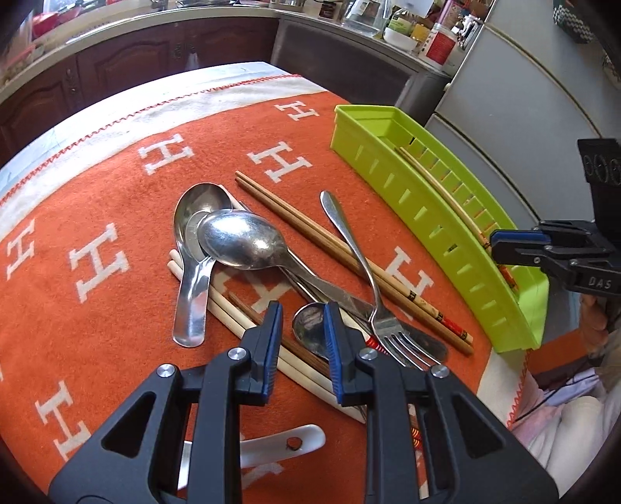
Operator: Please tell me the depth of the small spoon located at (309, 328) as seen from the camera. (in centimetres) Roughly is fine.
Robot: 13 centimetres.
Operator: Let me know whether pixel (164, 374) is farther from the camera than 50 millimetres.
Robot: Yes.
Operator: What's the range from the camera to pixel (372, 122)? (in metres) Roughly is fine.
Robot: 0.26 metres.
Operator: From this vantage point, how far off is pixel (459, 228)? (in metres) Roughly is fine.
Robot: 0.16 metres.
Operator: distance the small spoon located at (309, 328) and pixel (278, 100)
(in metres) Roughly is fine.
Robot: 0.29 metres.
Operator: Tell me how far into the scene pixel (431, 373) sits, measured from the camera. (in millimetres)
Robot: 65 millimetres.
